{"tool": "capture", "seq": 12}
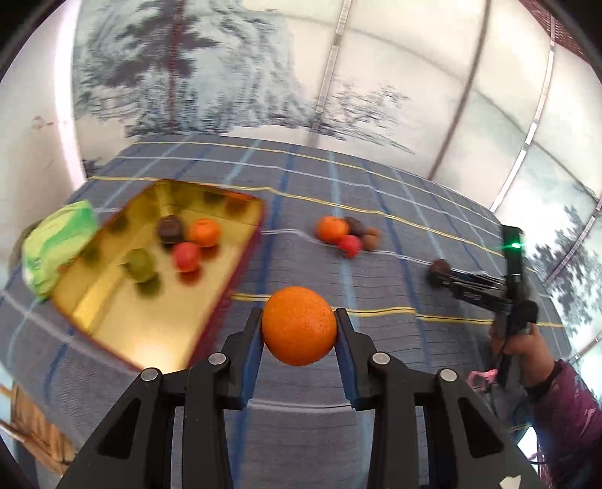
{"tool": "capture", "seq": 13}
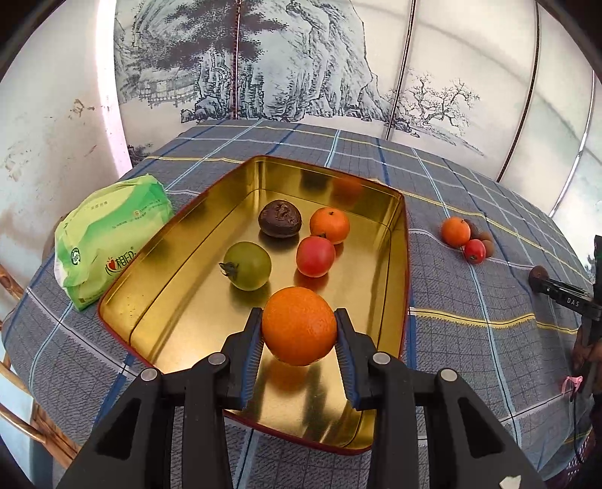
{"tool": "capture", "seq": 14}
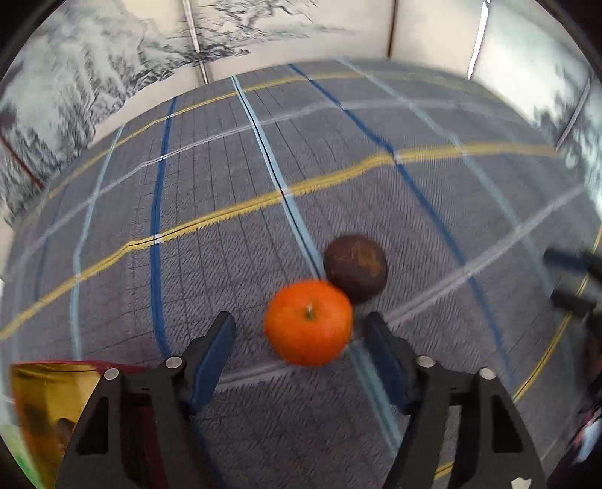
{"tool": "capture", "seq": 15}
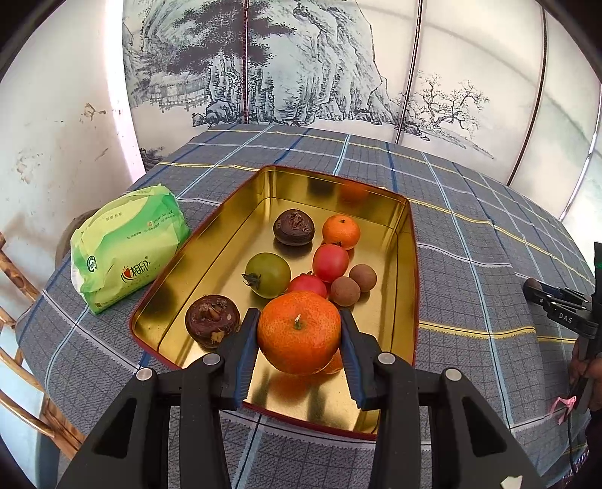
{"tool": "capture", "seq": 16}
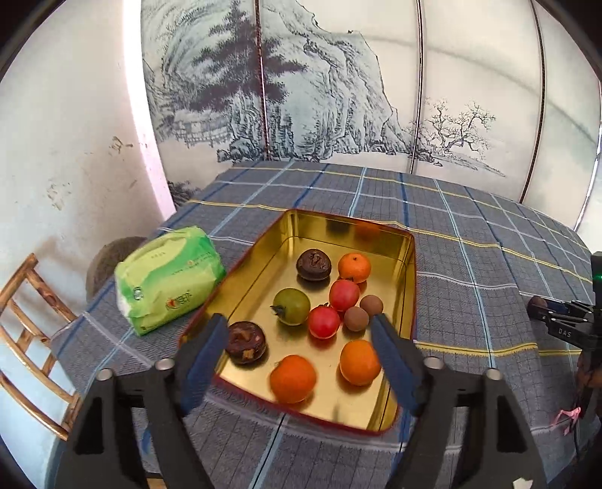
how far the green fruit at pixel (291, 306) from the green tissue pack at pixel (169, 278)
131 millimeters
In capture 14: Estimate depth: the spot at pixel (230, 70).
374 millimeters
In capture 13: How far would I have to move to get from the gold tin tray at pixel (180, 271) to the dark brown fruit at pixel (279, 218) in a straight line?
102 millimeters
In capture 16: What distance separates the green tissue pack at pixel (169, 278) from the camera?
216 millimeters
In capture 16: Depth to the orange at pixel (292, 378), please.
154 millimeters
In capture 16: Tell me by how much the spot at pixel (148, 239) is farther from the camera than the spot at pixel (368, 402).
198 millimeters
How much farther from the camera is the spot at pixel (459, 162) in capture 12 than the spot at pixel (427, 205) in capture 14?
567 millimeters
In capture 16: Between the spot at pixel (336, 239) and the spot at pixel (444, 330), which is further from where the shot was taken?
the spot at pixel (336, 239)
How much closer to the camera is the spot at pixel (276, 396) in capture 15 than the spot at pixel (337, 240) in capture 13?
75 millimeters
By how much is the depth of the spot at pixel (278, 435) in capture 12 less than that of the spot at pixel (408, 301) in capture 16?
64 millimeters
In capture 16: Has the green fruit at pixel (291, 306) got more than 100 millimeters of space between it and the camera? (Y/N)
Y
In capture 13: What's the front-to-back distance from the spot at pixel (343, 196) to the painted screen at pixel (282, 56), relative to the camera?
224 millimeters
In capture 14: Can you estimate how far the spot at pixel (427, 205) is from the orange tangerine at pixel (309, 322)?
131 millimeters
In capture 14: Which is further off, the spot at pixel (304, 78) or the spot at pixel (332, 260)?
the spot at pixel (304, 78)
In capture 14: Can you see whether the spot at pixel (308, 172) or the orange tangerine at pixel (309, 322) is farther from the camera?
the spot at pixel (308, 172)
